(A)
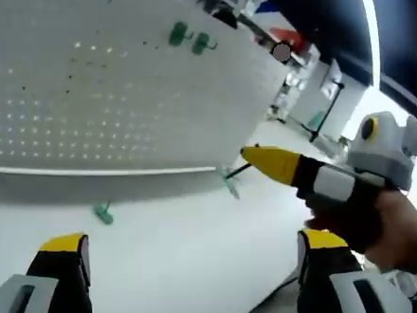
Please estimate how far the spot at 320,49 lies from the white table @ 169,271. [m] 5.832
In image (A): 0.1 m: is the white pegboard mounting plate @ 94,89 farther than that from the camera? Yep.
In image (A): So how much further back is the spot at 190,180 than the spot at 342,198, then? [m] 0.407
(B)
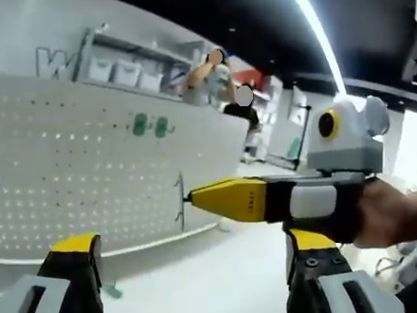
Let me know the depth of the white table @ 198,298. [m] 0.353
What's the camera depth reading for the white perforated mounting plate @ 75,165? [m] 0.297
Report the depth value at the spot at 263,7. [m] 2.243
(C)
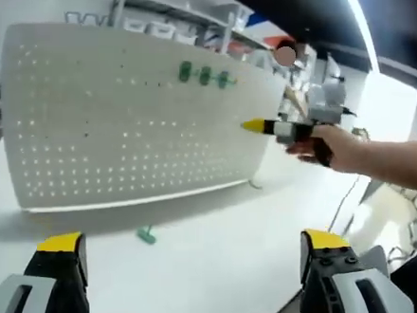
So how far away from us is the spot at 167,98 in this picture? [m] 0.379
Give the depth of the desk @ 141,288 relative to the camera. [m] 0.270
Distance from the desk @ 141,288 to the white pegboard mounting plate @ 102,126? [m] 0.293
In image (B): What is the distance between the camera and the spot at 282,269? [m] 0.488
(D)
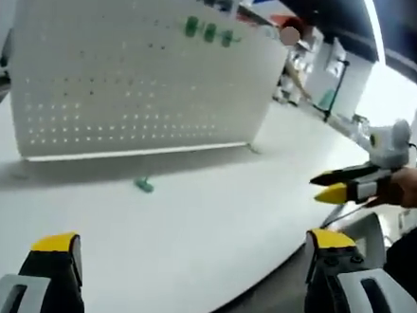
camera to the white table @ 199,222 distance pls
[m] 0.367
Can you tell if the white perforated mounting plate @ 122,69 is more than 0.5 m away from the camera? Nope.
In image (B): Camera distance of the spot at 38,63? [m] 1.637
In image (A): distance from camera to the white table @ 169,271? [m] 0.297
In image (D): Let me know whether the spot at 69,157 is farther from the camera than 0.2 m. Yep.
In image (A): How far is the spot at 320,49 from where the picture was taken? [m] 4.232
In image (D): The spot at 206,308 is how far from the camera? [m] 0.230
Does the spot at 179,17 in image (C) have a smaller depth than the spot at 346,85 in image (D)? Yep.
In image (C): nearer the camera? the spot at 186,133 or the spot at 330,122 spot at 330,122
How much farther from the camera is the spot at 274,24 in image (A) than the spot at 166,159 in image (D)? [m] 2.881
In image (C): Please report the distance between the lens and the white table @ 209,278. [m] 0.326
